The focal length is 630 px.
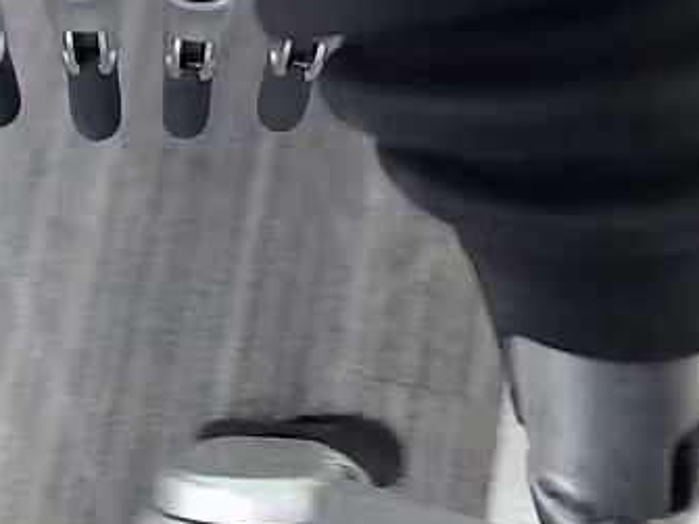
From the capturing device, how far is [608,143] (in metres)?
0.070

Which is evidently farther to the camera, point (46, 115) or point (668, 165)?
point (46, 115)

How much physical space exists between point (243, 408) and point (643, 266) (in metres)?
0.550

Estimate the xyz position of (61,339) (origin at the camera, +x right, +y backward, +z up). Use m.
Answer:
(-0.265, -0.561, -0.072)

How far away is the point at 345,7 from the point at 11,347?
22.99 inches

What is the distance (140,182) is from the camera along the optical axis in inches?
22.78

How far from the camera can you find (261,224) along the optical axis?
0.611 m

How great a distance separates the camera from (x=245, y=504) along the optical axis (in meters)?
0.281

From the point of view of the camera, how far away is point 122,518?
566 mm

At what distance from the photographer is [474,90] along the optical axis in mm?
70

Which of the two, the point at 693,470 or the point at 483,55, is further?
the point at 693,470

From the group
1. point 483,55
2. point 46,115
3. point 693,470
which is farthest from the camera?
point 46,115

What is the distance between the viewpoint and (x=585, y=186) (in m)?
0.075

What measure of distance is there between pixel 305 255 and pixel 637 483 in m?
0.518

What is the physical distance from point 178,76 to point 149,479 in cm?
48.8

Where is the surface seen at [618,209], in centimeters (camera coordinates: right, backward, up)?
(3.0, -7.6, 0.6)

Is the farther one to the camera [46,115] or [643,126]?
[46,115]

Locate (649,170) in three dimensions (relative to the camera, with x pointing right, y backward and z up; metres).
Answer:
(0.031, -0.072, 0.010)

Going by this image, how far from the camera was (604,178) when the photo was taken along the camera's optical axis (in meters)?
0.074

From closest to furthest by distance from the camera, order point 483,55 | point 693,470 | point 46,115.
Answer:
point 483,55
point 693,470
point 46,115

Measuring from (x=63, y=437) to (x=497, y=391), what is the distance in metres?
0.418

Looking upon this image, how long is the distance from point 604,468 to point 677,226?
51 mm

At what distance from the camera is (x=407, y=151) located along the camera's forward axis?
0.081 metres
